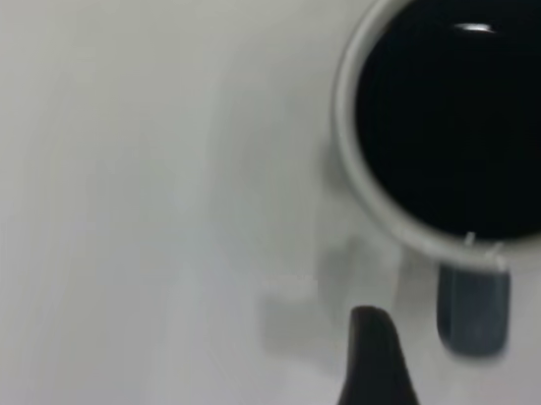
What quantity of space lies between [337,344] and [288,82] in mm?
171

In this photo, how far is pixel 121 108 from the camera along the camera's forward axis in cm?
28.0

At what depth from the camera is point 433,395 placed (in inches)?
10.17

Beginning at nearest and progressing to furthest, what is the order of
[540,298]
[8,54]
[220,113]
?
[540,298], [220,113], [8,54]

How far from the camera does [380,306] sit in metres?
0.26

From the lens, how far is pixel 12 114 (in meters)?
0.29

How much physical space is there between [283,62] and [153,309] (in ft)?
0.42

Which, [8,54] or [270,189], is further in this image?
[8,54]

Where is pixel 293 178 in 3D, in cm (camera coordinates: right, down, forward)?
(1.0, -1.1, 26.3)

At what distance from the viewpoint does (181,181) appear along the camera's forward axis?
27.5cm

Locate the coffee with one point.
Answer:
(473, 107)

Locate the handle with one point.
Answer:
[473,310]

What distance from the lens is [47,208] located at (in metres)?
0.29

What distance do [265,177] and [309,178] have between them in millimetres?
20

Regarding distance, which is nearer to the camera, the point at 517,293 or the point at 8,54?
the point at 517,293

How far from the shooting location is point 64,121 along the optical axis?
28.7cm

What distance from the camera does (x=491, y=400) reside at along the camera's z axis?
0.25m

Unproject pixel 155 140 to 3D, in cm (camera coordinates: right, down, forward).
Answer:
(-5.2, -2.9, 27.7)

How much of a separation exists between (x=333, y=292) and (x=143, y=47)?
140 mm
